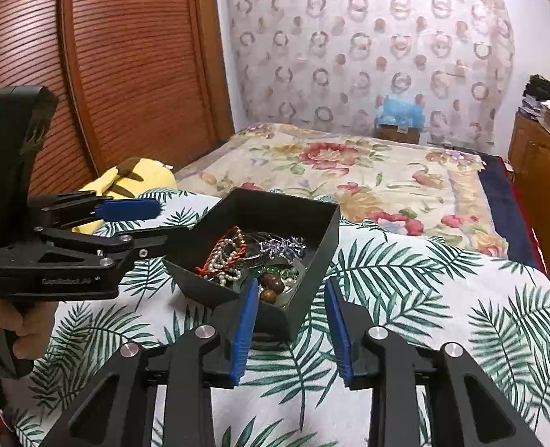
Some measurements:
viewer distance to pixel [462, 166] - 93.0 cm
depth reading for pixel [452, 148] - 156.3 cm
pixel [245, 414] vs pixel [282, 41] nearer camera - pixel [245, 414]
real distance pixel [462, 166] to pixel [438, 318] - 109.8 cm
camera-nearest of pixel [297, 245] and pixel [438, 318] - pixel [438, 318]
distance between pixel [282, 41] and pixel [415, 338] - 217.4 cm
d(pixel [245, 414], pixel [297, 245]) - 17.1 cm
